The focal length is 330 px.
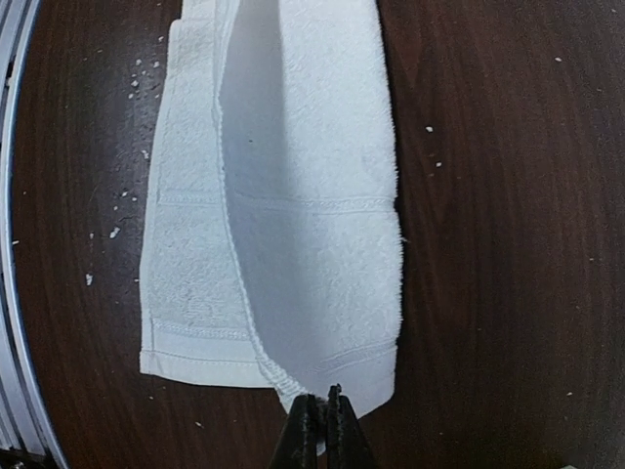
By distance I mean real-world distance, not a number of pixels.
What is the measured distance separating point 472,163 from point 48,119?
271 mm

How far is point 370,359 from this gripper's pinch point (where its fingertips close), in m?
0.078

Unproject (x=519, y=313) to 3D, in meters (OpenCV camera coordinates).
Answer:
(0.129, 0.051, 0.181)

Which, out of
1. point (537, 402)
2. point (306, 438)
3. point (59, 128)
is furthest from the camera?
point (537, 402)

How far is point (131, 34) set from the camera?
6.47 inches

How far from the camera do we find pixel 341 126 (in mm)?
171

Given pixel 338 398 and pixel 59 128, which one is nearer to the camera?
pixel 338 398

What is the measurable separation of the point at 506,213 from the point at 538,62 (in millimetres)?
129

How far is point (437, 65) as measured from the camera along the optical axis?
180 millimetres

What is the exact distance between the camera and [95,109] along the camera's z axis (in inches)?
6.36

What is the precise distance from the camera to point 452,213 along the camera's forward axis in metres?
0.178

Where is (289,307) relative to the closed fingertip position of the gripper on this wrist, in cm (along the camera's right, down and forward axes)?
(-1.5, -1.8, 6.7)

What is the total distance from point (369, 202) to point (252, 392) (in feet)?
0.396

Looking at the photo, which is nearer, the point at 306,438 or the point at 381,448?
the point at 306,438

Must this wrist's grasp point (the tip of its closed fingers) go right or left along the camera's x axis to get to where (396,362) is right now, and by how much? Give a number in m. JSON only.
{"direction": "right", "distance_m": 0.043}

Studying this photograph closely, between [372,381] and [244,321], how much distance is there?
75 mm

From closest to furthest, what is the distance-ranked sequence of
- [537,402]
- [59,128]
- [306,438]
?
[306,438] < [59,128] < [537,402]

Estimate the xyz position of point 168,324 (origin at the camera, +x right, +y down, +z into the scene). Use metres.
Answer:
(-0.081, 0.050, 0.162)

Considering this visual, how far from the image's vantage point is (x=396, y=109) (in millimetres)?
177

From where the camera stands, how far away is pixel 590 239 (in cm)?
18.8

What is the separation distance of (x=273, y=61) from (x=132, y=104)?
8.7cm

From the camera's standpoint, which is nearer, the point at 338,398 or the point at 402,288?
the point at 338,398

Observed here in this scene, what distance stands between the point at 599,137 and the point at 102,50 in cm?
37.4

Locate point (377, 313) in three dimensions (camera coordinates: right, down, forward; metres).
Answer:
(0.031, 0.042, 0.167)

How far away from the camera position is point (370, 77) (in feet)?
0.566

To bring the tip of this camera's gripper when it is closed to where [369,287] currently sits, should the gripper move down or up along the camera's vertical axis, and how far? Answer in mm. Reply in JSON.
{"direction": "up", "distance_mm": 26}

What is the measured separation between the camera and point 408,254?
0.175 metres
